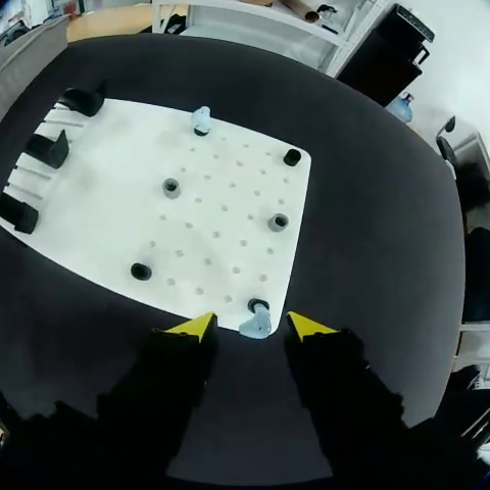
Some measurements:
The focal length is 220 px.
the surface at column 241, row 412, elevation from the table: 0 inches
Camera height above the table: 6 inches
